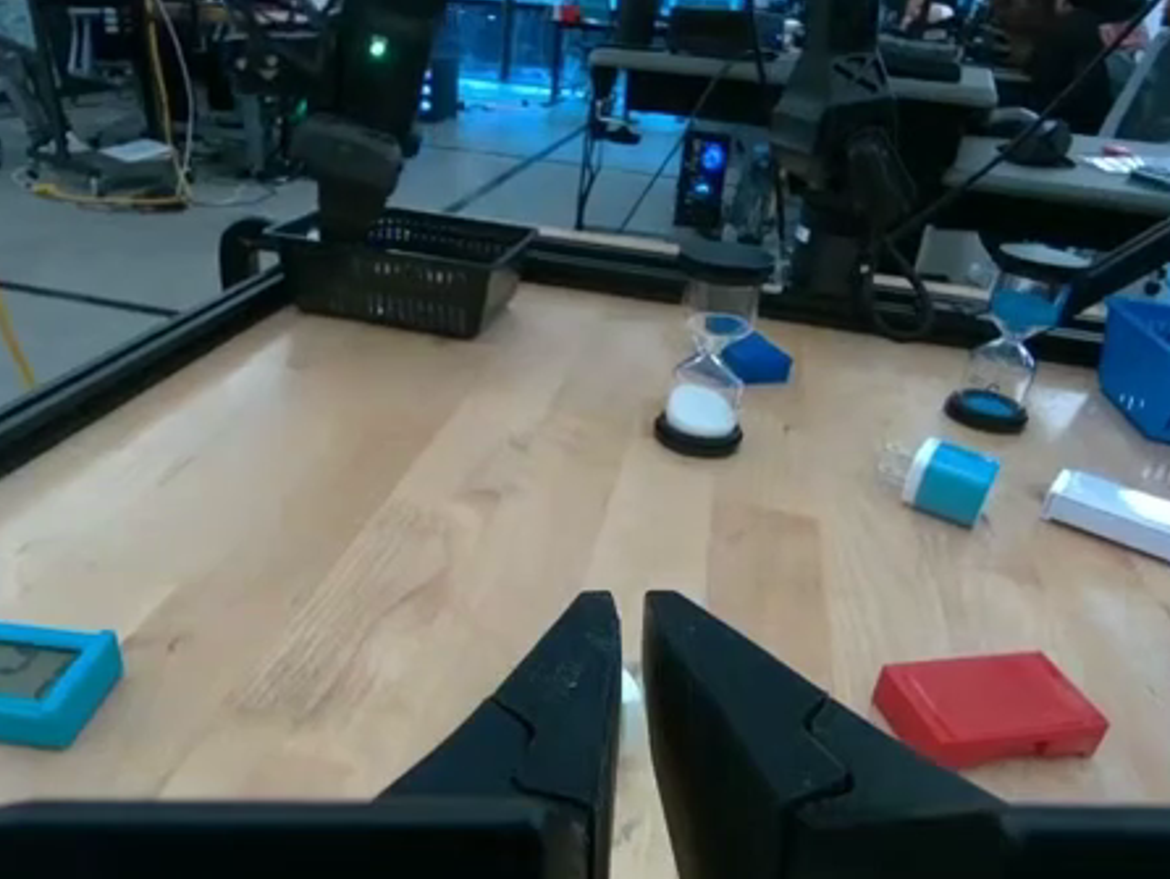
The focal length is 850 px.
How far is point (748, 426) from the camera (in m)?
0.467
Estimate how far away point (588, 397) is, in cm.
48.5
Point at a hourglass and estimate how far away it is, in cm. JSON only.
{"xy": [727, 266], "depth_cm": 40.2}
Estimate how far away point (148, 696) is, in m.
0.262
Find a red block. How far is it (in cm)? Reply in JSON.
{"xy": [977, 709], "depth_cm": 26.4}
